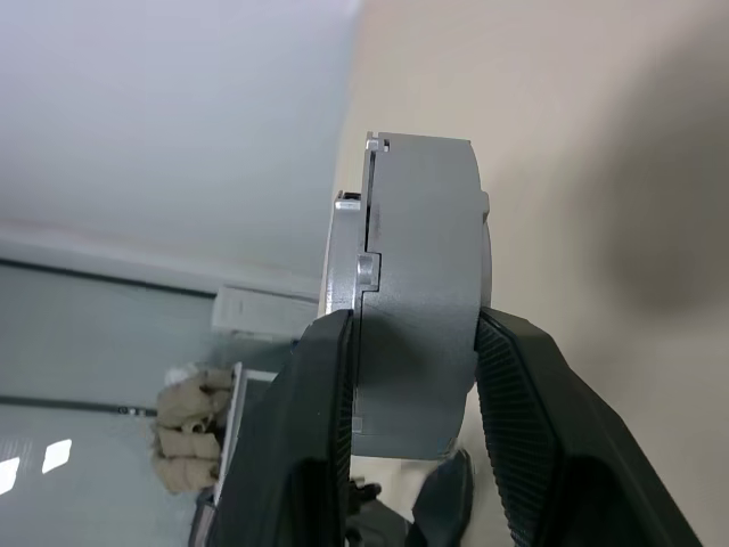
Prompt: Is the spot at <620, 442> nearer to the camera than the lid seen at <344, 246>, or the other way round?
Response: the spot at <620, 442>

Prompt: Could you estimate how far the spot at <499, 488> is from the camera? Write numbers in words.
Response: eight centimetres

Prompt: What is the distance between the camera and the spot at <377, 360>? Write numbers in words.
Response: nine centimetres

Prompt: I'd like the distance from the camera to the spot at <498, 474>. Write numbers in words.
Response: eight centimetres

